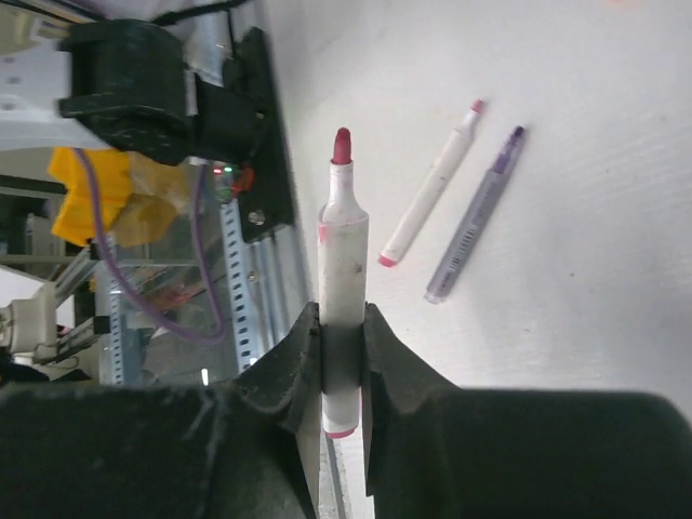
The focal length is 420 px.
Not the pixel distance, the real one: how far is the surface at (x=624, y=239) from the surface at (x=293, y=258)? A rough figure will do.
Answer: about 0.24 metres
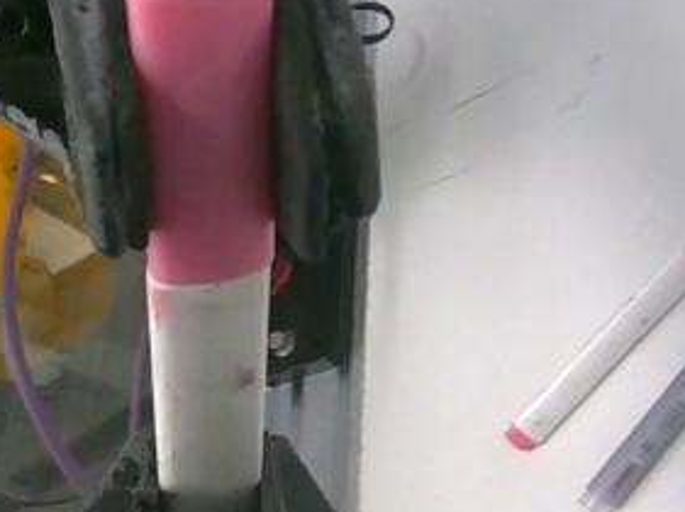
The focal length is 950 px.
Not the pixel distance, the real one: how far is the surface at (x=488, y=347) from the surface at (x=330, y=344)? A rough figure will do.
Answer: about 0.08 metres
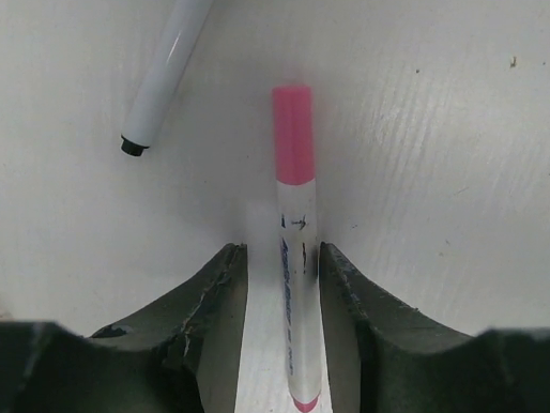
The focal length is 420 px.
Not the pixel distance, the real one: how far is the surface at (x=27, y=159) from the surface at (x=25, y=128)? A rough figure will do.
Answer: about 0.01 metres
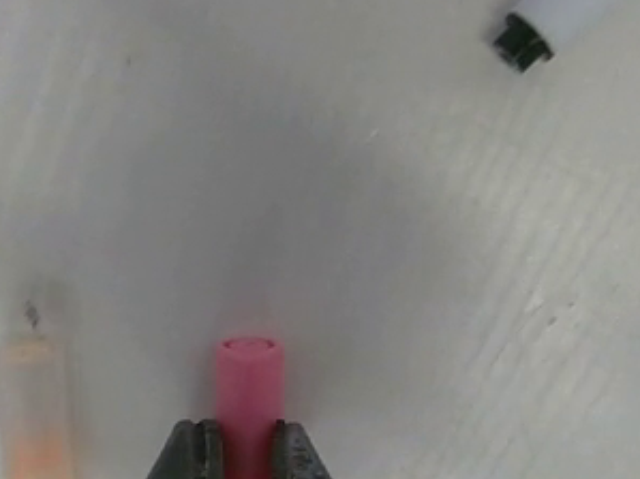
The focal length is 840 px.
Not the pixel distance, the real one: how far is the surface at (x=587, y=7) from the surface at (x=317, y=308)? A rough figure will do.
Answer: about 0.06 metres
